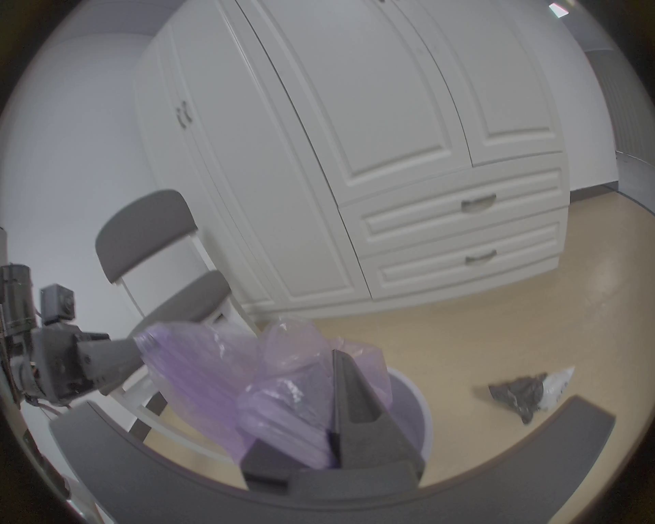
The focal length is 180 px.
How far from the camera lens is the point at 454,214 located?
0.427 meters

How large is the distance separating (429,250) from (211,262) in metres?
0.742

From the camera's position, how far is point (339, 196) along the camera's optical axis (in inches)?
19.47

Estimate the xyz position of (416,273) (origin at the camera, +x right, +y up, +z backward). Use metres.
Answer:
(0.296, -0.035, -0.554)

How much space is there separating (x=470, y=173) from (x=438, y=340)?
49.1 centimetres

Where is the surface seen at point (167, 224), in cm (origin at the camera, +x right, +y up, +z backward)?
(-54.4, 12.8, -46.6)

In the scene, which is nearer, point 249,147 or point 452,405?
point 452,405

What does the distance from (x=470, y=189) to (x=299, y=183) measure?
19.30 inches

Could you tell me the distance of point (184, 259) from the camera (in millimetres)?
897

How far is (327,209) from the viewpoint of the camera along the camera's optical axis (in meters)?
0.524

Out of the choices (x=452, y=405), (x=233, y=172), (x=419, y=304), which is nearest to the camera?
(x=452, y=405)

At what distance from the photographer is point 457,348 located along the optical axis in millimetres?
415

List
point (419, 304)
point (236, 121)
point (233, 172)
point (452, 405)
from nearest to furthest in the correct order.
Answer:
1. point (452, 405)
2. point (236, 121)
3. point (233, 172)
4. point (419, 304)

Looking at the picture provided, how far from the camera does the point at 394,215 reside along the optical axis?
18.87 inches

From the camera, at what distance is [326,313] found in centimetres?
77.1

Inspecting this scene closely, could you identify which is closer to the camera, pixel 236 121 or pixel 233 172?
pixel 236 121

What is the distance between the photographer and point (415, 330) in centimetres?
54.1

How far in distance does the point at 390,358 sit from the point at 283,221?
56.4 centimetres

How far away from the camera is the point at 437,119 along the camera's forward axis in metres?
0.322

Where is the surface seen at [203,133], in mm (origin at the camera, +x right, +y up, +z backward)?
(-452, 470, -472)

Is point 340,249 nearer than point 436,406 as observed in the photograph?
No

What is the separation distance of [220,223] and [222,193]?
129mm

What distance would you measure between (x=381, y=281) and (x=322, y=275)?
0.216m
